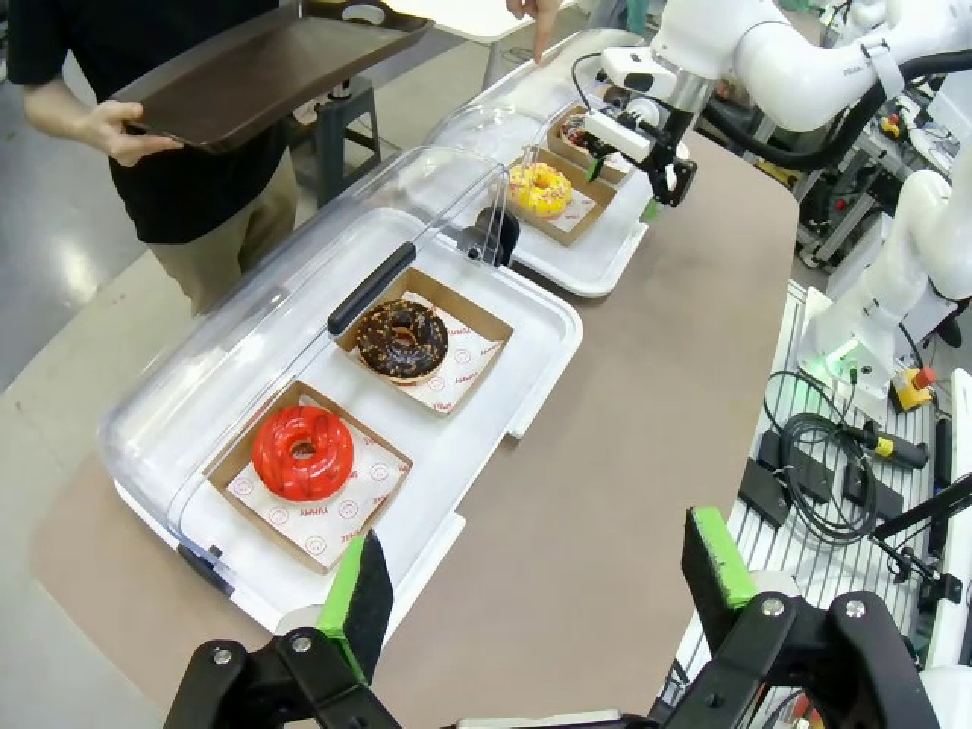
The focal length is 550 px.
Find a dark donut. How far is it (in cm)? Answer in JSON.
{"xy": [403, 340], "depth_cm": 55.1}
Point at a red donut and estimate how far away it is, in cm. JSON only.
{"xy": [301, 448], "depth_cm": 47.6}
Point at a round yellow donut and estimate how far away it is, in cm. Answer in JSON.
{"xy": [541, 190], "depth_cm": 70.7}
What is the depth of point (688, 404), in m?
0.615
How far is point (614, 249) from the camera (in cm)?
70.8
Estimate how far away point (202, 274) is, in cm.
87.4
